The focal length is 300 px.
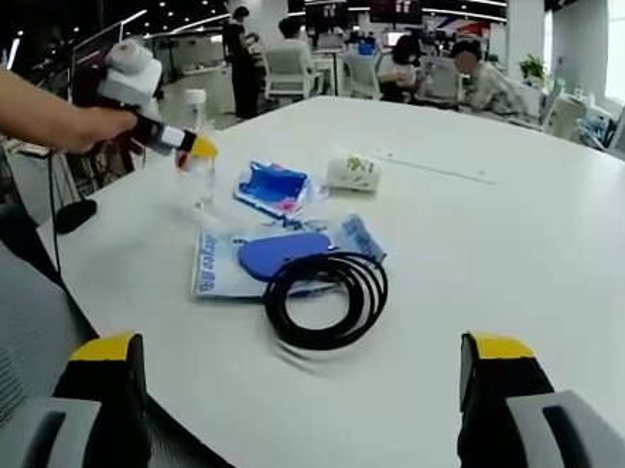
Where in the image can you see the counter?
(577, 258)

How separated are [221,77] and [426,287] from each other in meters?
5.04

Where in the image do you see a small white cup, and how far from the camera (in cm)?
(352, 170), 45.8 cm

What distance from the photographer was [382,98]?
2.34 meters

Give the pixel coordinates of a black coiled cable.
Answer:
(325,296)

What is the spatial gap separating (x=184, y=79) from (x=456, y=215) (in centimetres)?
564.8

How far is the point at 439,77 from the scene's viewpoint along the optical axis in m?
2.03

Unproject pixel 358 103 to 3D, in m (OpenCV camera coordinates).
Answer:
(0.184, -0.503, 1.075)

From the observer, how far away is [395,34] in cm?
269.9

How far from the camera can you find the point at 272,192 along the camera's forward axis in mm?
468

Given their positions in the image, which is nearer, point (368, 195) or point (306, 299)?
point (306, 299)

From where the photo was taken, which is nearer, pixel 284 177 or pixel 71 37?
pixel 284 177

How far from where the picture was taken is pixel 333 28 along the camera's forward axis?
10.230 ft

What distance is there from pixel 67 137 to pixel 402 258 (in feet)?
1.39

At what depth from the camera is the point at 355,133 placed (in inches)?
29.74

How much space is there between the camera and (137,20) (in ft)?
13.54

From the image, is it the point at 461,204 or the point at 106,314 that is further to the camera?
the point at 461,204

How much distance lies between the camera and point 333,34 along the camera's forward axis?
10.481ft

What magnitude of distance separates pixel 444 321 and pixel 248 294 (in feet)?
0.66

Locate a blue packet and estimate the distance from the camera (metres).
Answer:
(273,185), 0.469 metres

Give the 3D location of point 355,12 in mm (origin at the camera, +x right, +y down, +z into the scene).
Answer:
(877, -4178, 4478)
